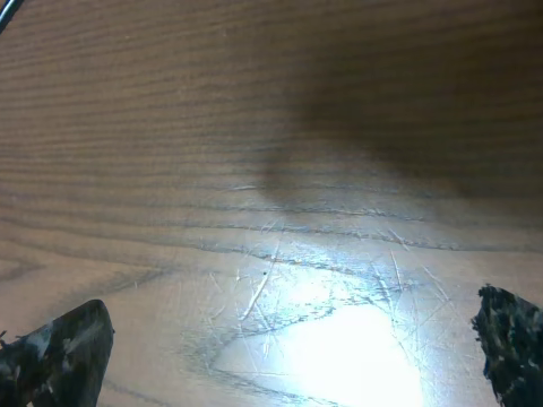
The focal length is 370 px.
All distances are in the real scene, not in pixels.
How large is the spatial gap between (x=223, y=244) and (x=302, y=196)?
4.3cm

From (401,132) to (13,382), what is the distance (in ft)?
0.423

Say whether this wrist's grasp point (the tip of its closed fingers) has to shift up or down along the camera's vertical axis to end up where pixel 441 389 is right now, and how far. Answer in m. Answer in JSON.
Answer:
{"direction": "down", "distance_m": 0.040}

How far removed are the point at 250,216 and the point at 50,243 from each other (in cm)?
11.5

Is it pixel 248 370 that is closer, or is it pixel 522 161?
pixel 522 161

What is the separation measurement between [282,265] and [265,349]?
0.137ft

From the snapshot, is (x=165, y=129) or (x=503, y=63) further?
(x=165, y=129)

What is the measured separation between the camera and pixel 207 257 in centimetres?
16.8

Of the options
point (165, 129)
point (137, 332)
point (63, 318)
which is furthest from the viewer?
point (137, 332)

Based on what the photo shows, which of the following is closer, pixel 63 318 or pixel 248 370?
pixel 63 318

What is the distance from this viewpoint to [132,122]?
0.552ft

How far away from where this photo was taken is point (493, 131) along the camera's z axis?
0.124 m

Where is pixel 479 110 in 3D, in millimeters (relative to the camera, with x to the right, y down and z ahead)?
(73, -33, 125)

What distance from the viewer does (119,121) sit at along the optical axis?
170 millimetres

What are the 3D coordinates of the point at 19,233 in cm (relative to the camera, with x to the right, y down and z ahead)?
(-13.5, 1.6, 20.1)

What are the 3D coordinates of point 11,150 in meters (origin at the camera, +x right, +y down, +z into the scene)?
(-0.134, -0.027, 0.194)

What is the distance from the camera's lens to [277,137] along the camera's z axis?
0.149 metres

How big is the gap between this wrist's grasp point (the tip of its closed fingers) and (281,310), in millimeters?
67

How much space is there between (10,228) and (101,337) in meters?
0.149

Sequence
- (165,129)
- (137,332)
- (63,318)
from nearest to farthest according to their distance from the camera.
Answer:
(63,318) < (165,129) < (137,332)

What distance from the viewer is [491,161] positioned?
126mm

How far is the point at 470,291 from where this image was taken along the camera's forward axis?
13.5cm

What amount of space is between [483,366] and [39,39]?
242 mm

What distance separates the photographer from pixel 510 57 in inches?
4.69

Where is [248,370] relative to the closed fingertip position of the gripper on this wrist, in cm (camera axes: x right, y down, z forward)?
(-1.4, 4.3, 7.6)

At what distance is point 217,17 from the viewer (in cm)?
14.8

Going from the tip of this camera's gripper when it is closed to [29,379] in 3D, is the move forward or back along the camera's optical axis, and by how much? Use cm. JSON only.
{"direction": "back", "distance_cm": 2.7}
